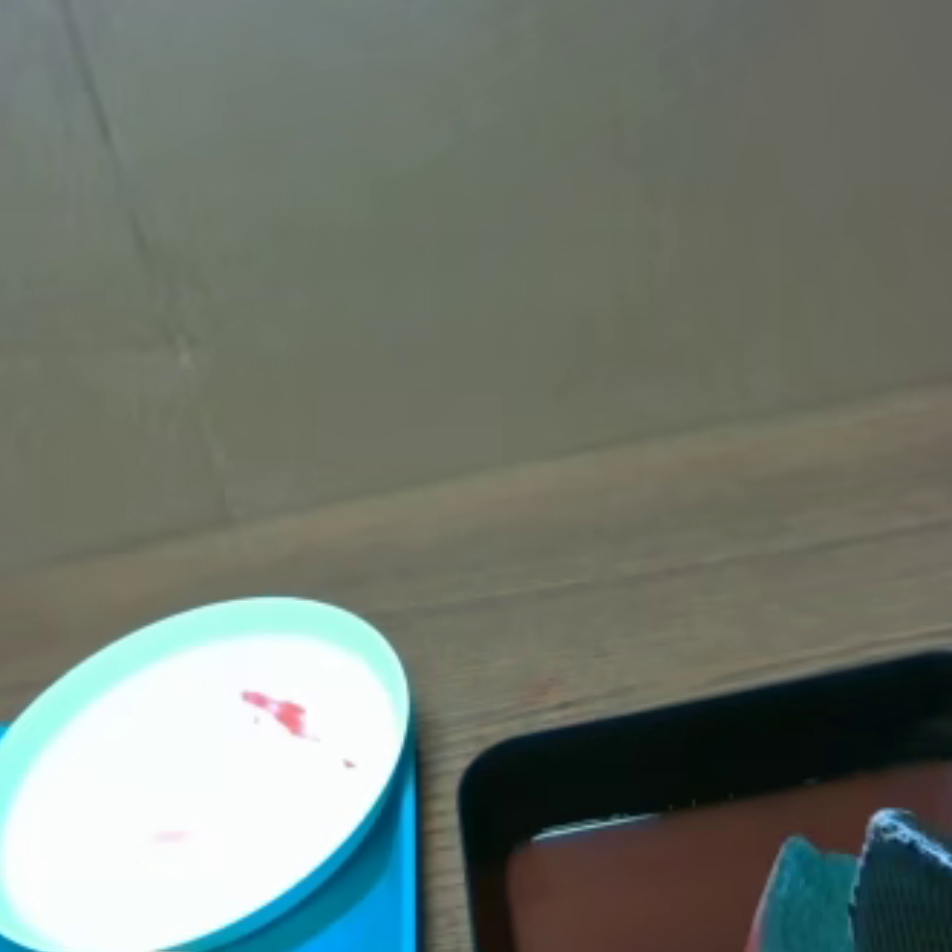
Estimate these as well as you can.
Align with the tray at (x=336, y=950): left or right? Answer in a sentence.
To line up with the tray at (x=336, y=950), the gripper must shift left.

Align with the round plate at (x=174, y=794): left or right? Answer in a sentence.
To line up with the round plate at (x=174, y=794), the gripper must shift left.

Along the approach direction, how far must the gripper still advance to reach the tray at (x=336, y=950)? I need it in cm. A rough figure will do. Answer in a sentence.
Depth-wise, along the approach, the tray at (x=336, y=950) lies in front of the fingers by 15 cm.

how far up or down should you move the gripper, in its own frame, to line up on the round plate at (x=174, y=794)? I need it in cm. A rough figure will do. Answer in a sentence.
The TCP, moving up or down in the gripper's frame to center on the round plate at (x=174, y=794), needs to go 20 cm down.

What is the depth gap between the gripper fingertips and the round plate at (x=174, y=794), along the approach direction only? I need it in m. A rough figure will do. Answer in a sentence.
The forward offset of the round plate at (x=174, y=794) from the gripper's fingertips along the tool axis is 0.23 m.

